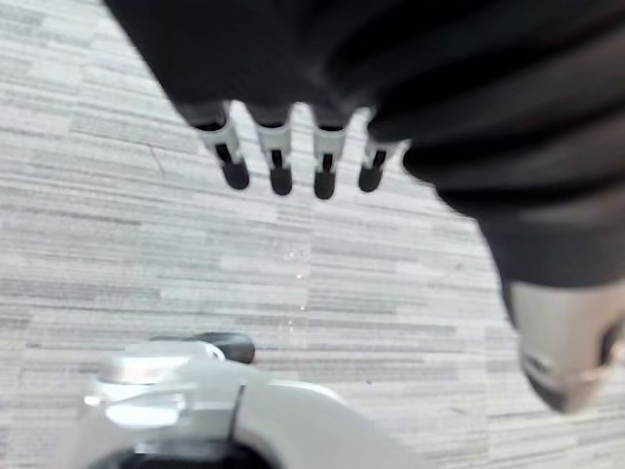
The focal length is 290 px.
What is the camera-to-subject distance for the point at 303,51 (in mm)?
61

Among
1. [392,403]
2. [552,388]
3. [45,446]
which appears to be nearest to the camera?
[552,388]

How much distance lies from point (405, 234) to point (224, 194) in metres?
0.439

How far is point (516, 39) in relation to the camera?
4.5cm

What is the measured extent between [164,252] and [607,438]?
130.7 centimetres

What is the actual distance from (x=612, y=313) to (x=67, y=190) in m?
0.752

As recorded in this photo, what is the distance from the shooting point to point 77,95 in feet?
1.963

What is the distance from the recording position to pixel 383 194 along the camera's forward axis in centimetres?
73.5

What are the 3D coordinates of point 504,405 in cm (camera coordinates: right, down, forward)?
(46.6, 41.2, 74.9)

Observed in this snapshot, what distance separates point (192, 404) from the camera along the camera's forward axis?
192 mm

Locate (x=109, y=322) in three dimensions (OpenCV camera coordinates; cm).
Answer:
(-38.2, 14.4, 53.7)

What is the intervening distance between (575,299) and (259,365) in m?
0.567

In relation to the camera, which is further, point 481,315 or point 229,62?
point 481,315

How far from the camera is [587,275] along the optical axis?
0.072 meters

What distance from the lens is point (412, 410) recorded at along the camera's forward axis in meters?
0.670

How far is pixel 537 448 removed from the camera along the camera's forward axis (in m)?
0.764

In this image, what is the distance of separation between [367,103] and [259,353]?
0.593 metres

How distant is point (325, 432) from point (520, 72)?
15.8cm

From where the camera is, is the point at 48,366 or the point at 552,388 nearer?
the point at 552,388

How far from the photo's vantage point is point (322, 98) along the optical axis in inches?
2.80

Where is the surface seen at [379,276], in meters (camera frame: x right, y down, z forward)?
(0.139, 0.077, 0.695)

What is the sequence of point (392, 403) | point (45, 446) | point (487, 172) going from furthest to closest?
point (392, 403) → point (45, 446) → point (487, 172)

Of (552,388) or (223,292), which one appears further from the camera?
(223,292)
